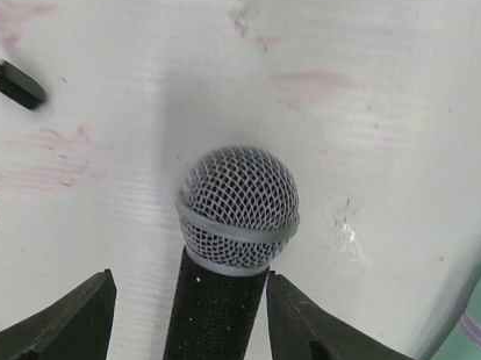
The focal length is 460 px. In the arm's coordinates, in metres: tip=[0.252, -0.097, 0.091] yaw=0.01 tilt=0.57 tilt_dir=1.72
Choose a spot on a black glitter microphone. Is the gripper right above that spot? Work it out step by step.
Black glitter microphone: at (236, 206)
Spot straight below the gripper: (199, 259)
Offset right in the picture ≈ 0.014 m
Offset up in the picture ≈ 0.022 m
Picture right, in the arm's axes = (cos(yaw), sin(yaw)) = (cos(0.01), sin(0.01)) = (1.000, 0.010)
Picture up, in the arm's axes = (-sin(yaw), cos(yaw)) = (-0.010, 1.000)
Move = offset right * picture right + offset up * picture up = 0.014 * (1.000, 0.010) + 0.022 * (-0.010, 1.000) = (0.014, 0.022) m
Goal = tip + move = (0.252, -0.097) + (0.014, 0.022) = (0.266, -0.075) m
Distance to move = sqrt(0.014^2 + 0.022^2) = 0.026 m
Lined up (within 0.02 m)? 0.026 >= 0.02, so no
